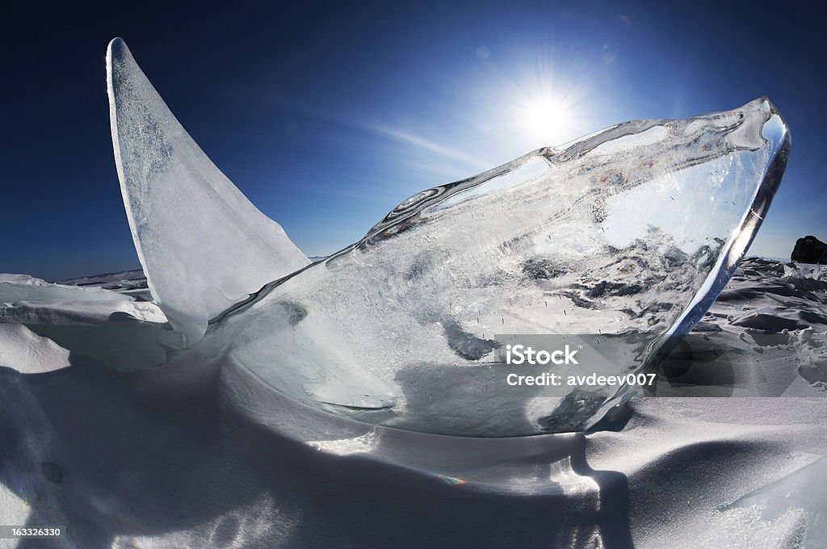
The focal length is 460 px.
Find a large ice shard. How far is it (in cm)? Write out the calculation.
Pixel: (520, 276)
Edges: (264, 379), (785, 165)
Apparent size = sqrt((785 - 264)**2 + (379 - 165)**2) = 563 px
Physical size ~ 95.0 cm
Depth = focal length * physical size / apparent size = 460 * 95.0 / 563 = 77.6 cm
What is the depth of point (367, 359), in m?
0.764
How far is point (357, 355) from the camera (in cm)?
76.5
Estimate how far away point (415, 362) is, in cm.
76.5
